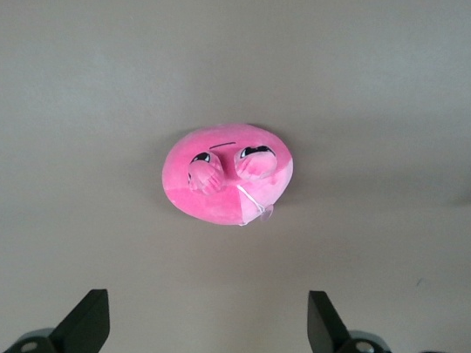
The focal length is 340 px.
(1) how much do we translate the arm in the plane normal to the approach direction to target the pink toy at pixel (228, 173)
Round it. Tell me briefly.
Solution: 1cm right and 5cm up in the gripper frame.
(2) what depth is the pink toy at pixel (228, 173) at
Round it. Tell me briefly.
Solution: Estimated at 43cm.
